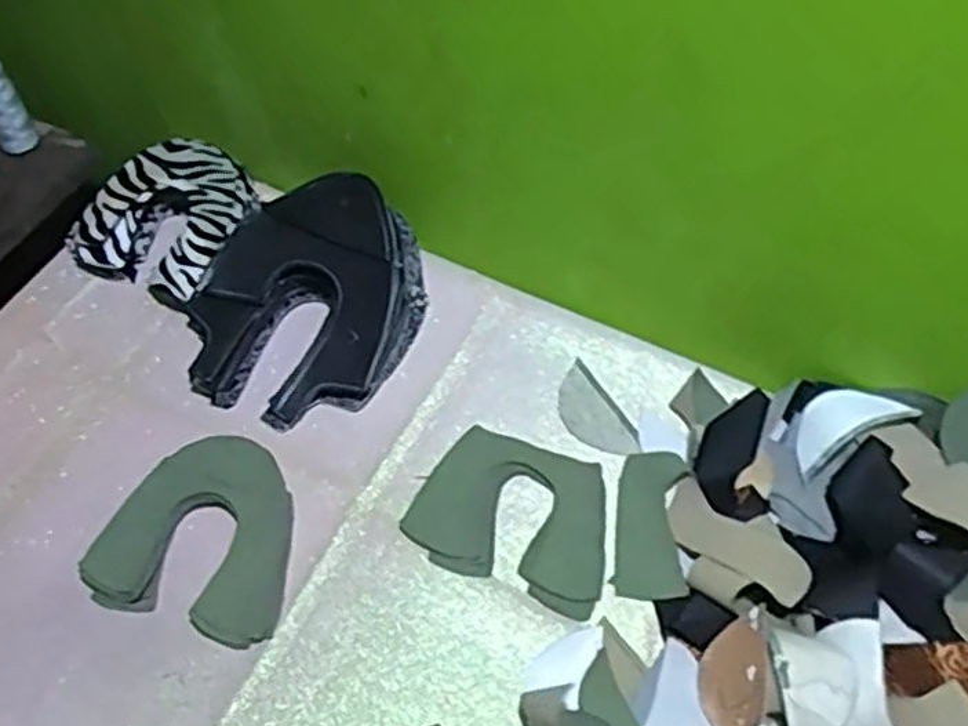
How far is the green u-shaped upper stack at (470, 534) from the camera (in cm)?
73.1
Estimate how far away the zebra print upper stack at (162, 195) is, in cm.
89.5
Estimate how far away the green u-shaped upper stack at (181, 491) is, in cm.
73.5
